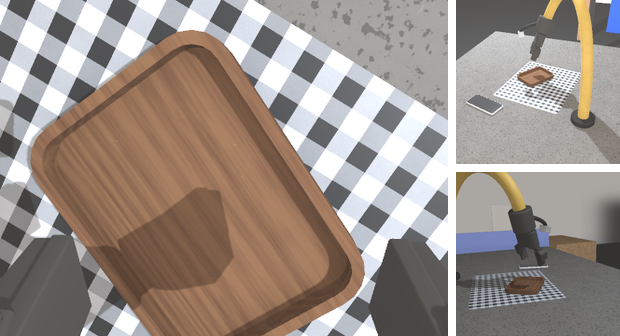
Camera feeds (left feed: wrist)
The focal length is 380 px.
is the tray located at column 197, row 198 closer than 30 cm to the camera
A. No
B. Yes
B
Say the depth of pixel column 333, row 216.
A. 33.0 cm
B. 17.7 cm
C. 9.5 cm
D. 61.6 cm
B
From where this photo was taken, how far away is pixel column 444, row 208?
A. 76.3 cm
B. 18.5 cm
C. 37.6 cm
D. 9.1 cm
B
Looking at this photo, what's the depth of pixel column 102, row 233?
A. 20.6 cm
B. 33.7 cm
A
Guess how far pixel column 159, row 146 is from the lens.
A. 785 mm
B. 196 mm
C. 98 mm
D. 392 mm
B
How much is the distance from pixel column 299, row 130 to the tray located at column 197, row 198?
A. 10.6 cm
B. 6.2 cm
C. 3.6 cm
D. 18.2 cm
B
